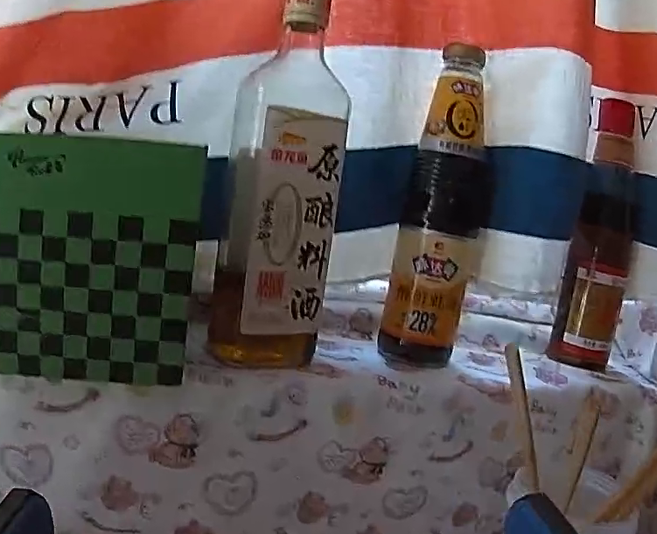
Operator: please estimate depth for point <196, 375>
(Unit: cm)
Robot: 31.0 cm
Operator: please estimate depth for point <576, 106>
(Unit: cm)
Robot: 36.1 cm
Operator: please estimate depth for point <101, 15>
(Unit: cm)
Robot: 32.3 cm
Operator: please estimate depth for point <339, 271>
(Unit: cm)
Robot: 42.0 cm
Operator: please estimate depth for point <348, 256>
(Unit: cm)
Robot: 41.7 cm
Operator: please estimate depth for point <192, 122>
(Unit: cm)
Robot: 36.5 cm
